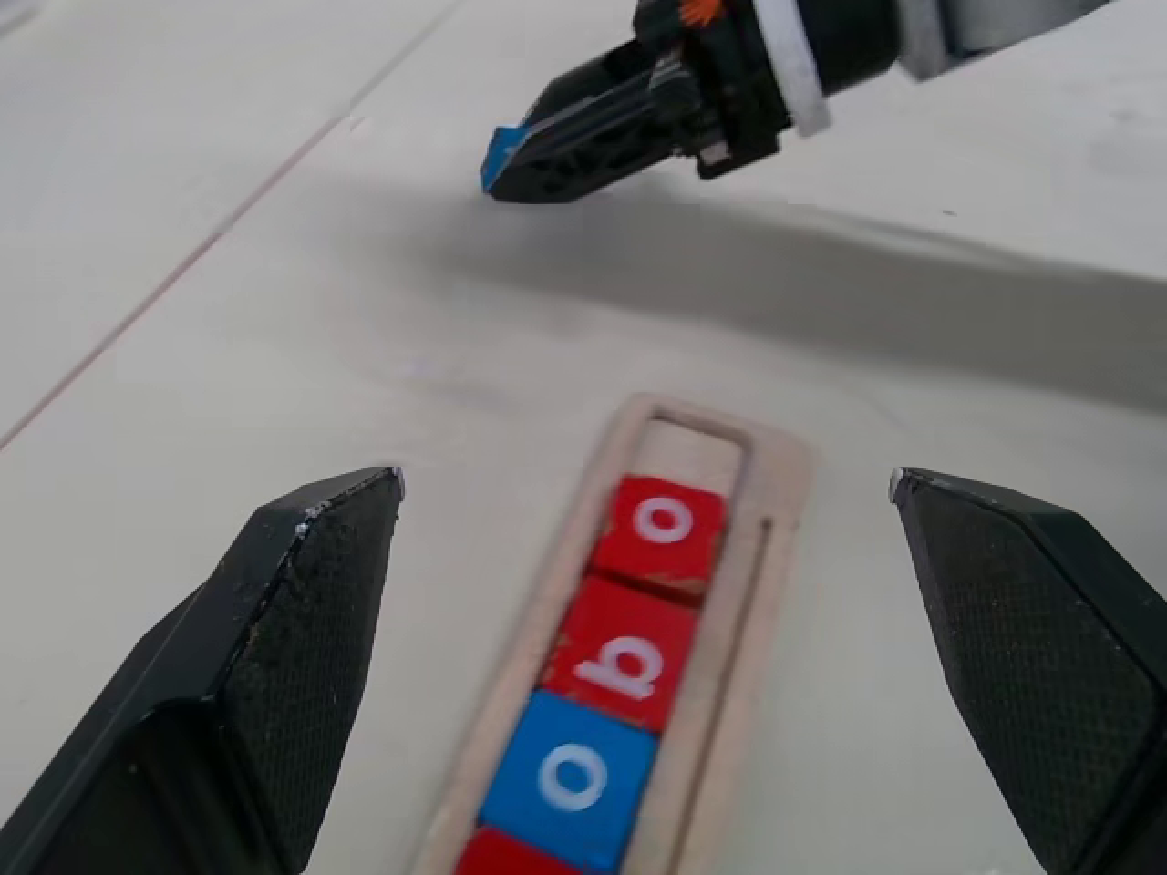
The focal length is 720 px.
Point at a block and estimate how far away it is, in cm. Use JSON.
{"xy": [573, 770], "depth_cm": 15.7}
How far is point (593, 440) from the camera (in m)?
0.221
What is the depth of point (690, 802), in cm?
15.8
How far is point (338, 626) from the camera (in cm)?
7.9
